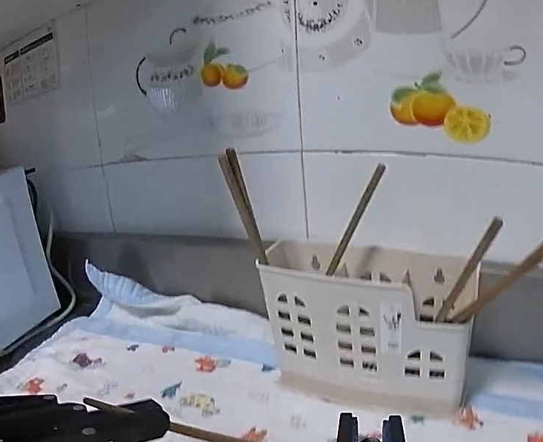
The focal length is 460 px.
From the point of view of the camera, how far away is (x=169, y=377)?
1.627 feet

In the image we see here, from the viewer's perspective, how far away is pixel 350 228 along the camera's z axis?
451 mm

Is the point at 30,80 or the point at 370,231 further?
the point at 30,80

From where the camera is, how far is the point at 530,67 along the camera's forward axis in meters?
0.362

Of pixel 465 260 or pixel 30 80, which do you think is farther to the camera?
pixel 30 80

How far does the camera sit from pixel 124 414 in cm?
22.1

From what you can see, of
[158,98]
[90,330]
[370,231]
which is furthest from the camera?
[90,330]

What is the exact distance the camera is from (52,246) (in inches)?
30.08

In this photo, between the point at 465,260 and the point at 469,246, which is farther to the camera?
the point at 469,246

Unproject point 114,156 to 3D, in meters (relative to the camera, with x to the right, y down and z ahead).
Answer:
(-0.232, -0.100, 0.642)

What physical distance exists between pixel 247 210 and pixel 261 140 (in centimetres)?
14.8

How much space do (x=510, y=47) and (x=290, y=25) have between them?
22.4cm

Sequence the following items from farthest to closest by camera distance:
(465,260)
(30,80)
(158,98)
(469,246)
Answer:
(30,80) > (158,98) > (469,246) > (465,260)

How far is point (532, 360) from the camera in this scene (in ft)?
1.356

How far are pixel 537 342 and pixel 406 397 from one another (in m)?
0.162

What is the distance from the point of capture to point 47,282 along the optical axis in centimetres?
67.5

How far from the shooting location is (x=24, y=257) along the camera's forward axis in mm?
637

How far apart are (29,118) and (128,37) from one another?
0.281m

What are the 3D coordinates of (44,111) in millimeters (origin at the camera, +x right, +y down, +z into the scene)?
(-385, -197, 690)

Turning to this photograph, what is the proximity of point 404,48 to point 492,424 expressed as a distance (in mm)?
372

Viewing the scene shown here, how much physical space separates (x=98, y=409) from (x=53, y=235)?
605mm

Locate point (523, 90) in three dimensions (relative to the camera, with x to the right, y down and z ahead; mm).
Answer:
(226, -134, 372)

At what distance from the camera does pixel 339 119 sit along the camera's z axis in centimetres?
47.0
